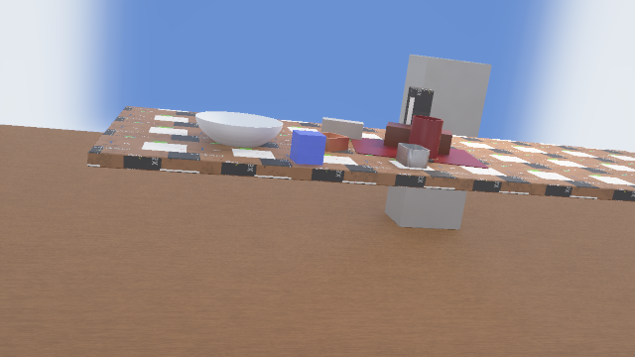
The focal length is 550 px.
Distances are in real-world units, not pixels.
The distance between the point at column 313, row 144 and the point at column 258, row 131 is 0.131 m.
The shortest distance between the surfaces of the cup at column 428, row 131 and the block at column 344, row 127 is 0.149 m.
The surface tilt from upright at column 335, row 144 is 0°.
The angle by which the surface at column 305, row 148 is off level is 90°.
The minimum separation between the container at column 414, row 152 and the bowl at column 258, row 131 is 0.264 m.
